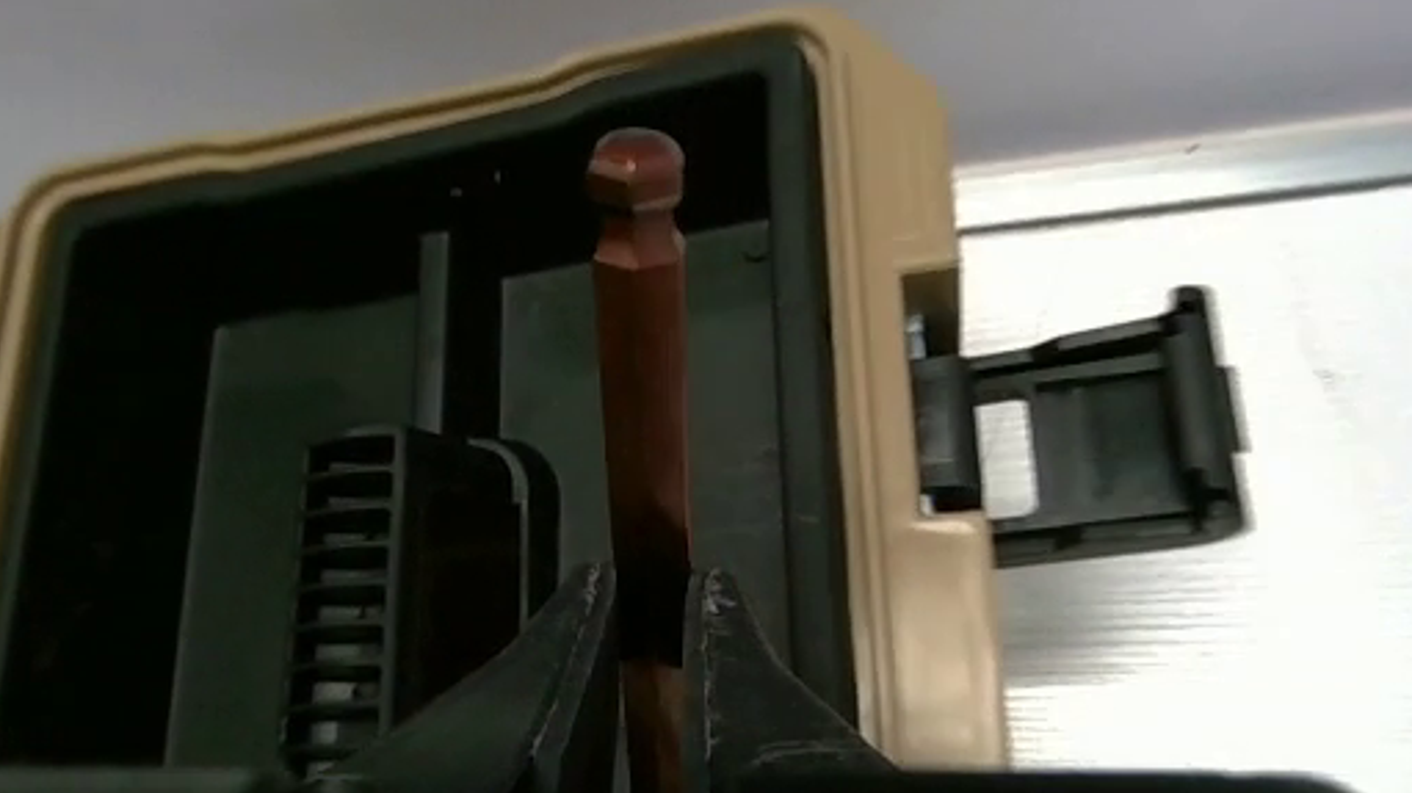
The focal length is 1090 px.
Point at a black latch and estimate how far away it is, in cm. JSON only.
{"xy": [1131, 404], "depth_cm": 22.8}
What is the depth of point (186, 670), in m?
0.286
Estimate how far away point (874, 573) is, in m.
0.196
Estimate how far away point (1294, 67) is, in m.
0.364
